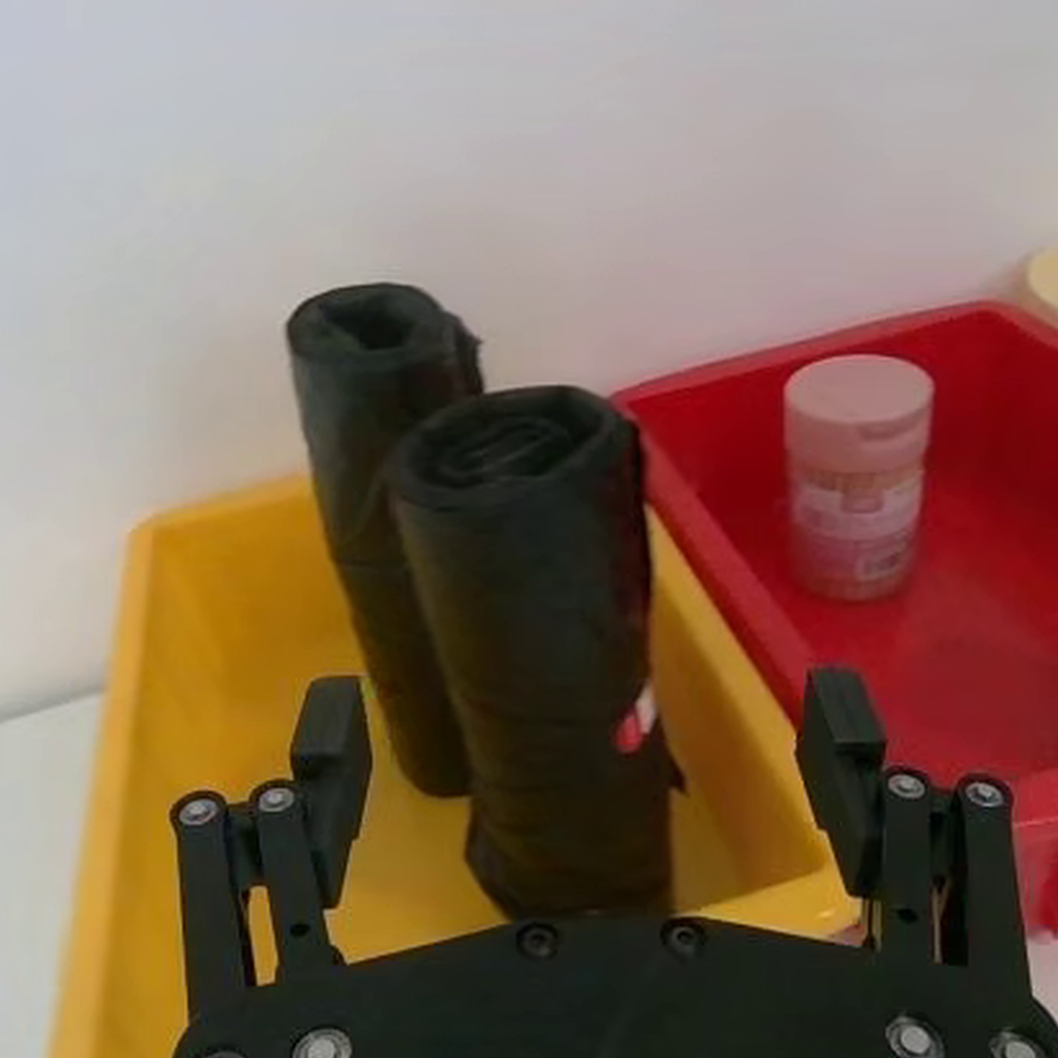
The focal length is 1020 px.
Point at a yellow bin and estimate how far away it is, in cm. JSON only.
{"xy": [234, 615], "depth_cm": 39.6}
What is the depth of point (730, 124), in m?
0.372
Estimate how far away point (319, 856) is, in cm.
14.7
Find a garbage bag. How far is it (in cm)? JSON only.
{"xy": [520, 481], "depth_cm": 18.2}
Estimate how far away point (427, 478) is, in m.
0.191
